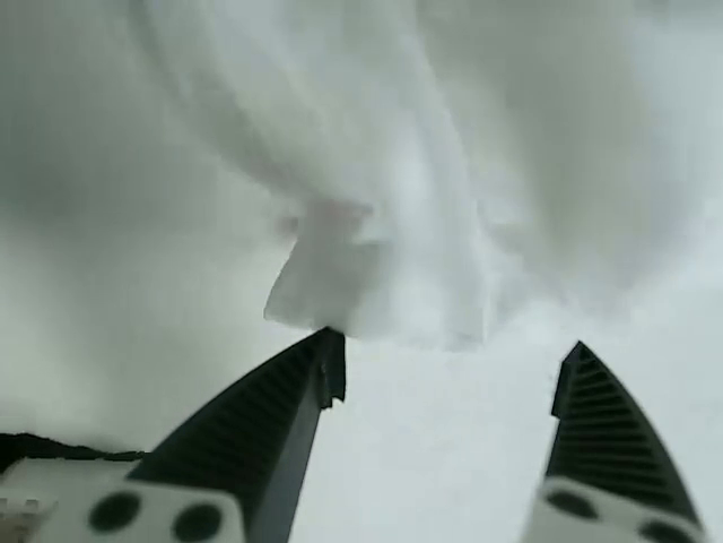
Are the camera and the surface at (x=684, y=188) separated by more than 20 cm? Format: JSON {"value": false}
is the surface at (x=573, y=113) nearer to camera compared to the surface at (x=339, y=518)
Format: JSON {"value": true}
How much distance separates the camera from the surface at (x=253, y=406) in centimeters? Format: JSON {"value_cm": 10.2}
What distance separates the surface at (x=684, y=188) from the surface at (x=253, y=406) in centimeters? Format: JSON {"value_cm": 12.4}
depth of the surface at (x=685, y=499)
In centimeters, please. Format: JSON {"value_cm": 7.7}
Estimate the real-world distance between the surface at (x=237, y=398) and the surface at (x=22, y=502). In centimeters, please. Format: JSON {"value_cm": 13.1}
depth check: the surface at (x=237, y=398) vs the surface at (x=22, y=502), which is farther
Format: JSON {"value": "surface at (x=22, y=502)"}
